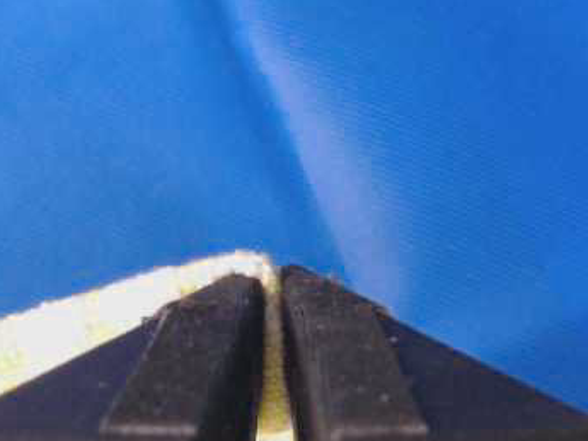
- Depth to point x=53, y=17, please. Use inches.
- 11.4 inches or so.
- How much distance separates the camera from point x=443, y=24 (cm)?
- It's roughly 29.3 centimeters from the lens.
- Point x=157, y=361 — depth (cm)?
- 10.8 centimeters from the camera.
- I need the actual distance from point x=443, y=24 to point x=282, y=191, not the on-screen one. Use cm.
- Straight line: 6.4 centimeters.
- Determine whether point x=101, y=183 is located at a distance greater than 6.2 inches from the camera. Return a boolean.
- true
